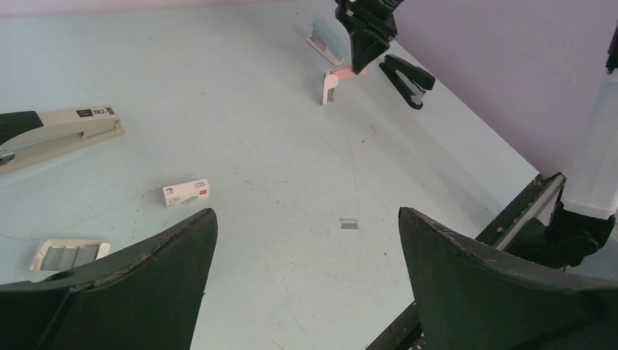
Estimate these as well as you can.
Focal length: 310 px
Operator: Measure the gap from the fingertips to the small cardboard box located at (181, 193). Tell me briefly.
Robot: 11.1 inches.
Operator: Left or right of the claw is the stapler located at (50, 134)? Tell me briefly.
Robot: Should be left.
Operator: Looking down the gripper's axis, how far ahead of the tips is the stapler located at (50, 134)? Tell me briefly.
Robot: Approx. 7.5 inches.
